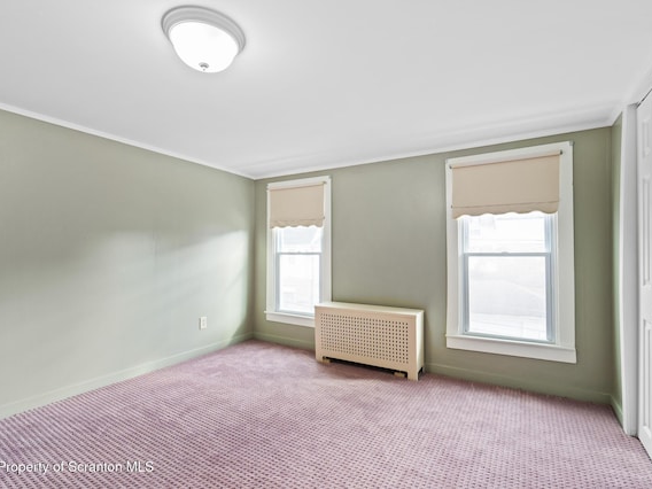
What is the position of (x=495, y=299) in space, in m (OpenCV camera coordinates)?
(1.59, 0.51, 3.34)

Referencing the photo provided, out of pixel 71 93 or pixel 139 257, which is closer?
pixel 71 93

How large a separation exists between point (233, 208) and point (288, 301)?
1412 millimetres

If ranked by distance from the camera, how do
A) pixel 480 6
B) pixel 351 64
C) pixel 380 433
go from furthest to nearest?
pixel 380 433 > pixel 351 64 > pixel 480 6

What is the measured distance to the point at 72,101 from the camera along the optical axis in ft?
8.20

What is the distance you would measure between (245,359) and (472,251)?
8.74ft

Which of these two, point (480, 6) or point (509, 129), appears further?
point (509, 129)

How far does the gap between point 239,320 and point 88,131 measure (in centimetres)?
271

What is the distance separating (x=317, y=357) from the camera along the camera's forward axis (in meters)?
3.92

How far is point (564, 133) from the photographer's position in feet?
10.1

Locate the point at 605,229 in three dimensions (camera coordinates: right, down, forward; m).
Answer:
(2.27, -0.13, 2.91)

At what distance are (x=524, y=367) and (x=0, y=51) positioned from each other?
4324mm

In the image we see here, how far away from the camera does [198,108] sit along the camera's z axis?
8.64ft

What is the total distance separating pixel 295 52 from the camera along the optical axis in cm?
190

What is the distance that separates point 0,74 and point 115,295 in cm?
190

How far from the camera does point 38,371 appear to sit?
271 cm

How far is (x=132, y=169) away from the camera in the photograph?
11.1 feet

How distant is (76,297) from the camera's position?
2.95 metres

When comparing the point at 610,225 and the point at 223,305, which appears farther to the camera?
the point at 223,305

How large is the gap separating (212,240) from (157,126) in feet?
5.12

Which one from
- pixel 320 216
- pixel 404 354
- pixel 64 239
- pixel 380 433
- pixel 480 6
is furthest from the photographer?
pixel 320 216

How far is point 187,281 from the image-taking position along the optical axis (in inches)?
155

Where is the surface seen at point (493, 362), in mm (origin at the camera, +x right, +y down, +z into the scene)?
(1550, 1094, 3305)
